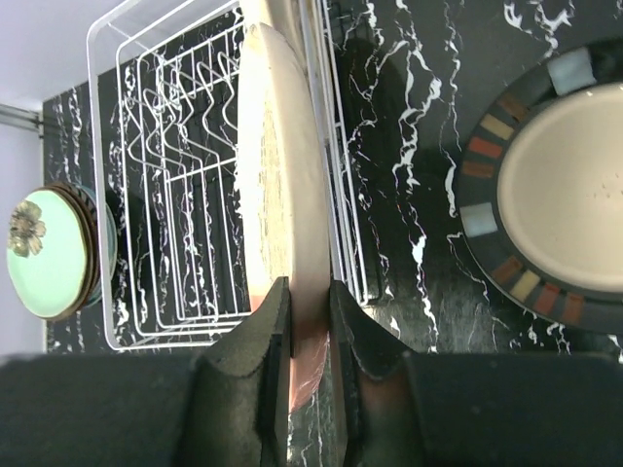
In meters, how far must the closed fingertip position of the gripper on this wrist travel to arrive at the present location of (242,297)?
0.358

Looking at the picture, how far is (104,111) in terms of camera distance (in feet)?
2.123

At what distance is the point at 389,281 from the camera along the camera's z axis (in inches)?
15.63

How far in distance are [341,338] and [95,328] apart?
2.243 ft

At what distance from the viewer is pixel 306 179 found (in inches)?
5.01

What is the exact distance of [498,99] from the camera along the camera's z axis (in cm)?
31.8

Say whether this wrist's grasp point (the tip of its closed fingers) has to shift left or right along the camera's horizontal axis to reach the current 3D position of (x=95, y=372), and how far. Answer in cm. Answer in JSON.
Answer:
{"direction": "left", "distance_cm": 1.7}

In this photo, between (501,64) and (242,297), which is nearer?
(501,64)

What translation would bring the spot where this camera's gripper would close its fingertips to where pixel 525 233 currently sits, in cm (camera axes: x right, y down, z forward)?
(17.9, -2.2, 17.0)

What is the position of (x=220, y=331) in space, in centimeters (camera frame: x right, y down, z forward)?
(-12.6, 12.4, 50.5)

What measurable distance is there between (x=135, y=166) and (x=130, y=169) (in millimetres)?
12

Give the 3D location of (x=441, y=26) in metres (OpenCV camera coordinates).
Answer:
(0.126, -0.212, 0.379)

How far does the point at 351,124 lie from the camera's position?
423 millimetres

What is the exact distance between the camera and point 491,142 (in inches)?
12.79

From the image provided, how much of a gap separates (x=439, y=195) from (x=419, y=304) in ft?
0.361

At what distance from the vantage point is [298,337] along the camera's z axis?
13.1 centimetres

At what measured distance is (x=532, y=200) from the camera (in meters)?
0.318

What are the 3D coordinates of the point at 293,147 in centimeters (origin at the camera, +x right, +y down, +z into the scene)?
(-0.7, -3.0, 12.8)

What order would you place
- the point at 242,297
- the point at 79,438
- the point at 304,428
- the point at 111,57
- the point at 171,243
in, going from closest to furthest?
the point at 79,438 → the point at 304,428 → the point at 242,297 → the point at 171,243 → the point at 111,57

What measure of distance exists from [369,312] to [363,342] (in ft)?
1.088

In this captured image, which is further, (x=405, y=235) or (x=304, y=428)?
(x=304, y=428)

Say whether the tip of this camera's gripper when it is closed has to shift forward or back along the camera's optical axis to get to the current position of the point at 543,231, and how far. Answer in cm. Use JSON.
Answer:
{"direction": "forward", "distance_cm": 16.5}

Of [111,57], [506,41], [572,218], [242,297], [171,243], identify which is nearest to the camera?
[572,218]

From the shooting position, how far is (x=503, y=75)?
0.349 meters

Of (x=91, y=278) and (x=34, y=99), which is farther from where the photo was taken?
(x=34, y=99)

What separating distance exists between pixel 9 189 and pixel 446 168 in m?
0.839

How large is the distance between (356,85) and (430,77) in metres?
0.081
